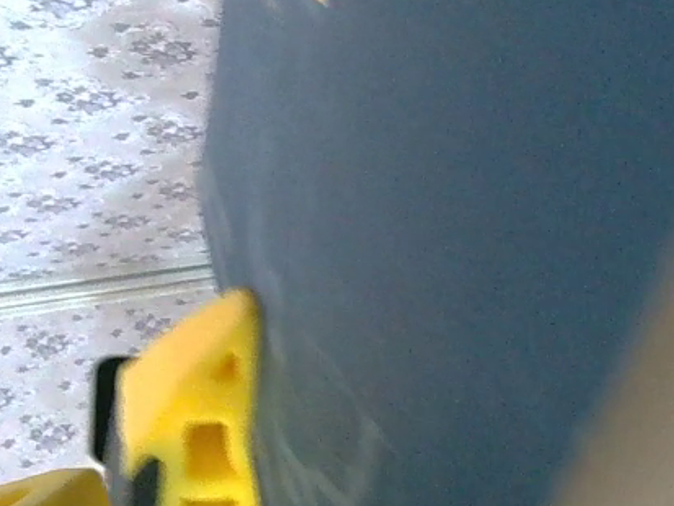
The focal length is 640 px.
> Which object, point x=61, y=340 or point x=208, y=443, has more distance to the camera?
point x=61, y=340
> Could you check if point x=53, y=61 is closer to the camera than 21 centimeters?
no
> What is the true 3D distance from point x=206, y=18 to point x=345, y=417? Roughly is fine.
around 46 centimeters
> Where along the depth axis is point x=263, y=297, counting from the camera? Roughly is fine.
around 13 centimeters
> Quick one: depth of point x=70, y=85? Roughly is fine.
around 54 centimeters
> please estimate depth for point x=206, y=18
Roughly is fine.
around 50 centimeters
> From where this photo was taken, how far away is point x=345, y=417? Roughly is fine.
around 9 centimeters
